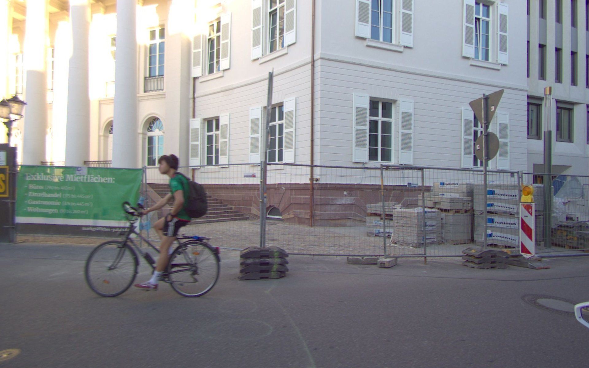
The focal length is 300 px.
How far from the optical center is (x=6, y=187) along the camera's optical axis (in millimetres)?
7817

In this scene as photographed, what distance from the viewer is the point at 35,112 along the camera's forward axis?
1539cm

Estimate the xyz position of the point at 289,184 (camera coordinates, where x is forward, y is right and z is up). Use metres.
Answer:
(13.07, -0.30, 0.08)

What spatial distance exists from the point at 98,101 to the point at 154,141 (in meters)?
4.69

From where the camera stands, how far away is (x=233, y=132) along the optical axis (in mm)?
15580

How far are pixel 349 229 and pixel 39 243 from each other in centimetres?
911

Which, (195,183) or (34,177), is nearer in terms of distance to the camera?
(195,183)

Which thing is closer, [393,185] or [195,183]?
[195,183]

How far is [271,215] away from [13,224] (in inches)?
352

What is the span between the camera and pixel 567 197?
1161 centimetres

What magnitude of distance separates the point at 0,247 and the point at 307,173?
9.29m

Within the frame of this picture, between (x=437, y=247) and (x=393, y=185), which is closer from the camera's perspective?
(x=437, y=247)

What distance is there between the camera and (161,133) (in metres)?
17.1

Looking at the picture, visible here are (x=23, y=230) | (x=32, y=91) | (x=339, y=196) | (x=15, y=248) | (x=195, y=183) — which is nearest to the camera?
(x=195, y=183)

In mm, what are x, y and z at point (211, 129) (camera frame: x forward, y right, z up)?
(16833, -4766, 3044)

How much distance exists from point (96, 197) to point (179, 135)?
960 centimetres

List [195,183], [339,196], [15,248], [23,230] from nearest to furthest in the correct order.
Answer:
[195,183] < [15,248] < [23,230] < [339,196]

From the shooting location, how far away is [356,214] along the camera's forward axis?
12510mm

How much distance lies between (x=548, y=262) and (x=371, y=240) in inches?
156

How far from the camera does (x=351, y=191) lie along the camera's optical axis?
12481mm

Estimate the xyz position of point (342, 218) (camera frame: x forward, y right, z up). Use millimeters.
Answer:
(12376, 1876, -1275)

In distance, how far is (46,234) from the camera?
787 cm

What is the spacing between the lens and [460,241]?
8.79 meters
